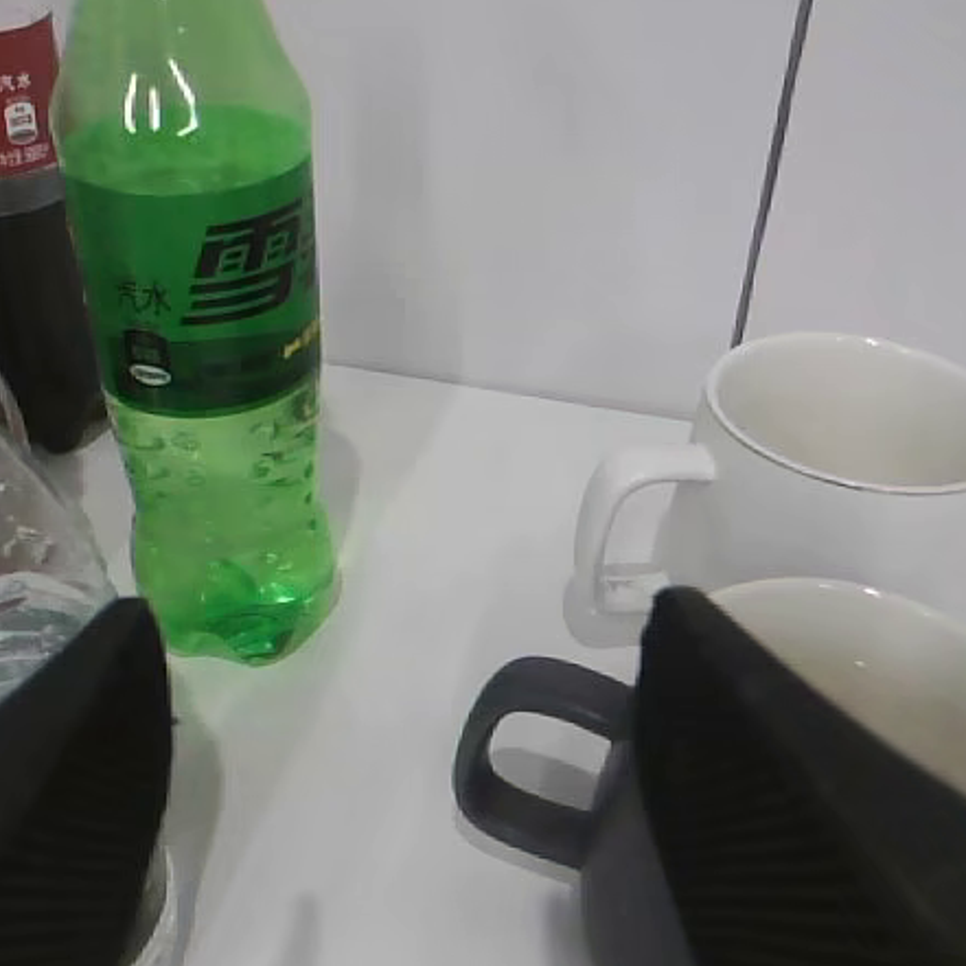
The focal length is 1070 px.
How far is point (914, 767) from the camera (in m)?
0.083
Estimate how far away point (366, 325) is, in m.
0.464
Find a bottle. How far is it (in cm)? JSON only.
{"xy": [180, 121], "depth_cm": 23.4}
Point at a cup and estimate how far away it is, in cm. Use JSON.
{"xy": [846, 456], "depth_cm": 32.6}
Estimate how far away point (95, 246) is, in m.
0.249
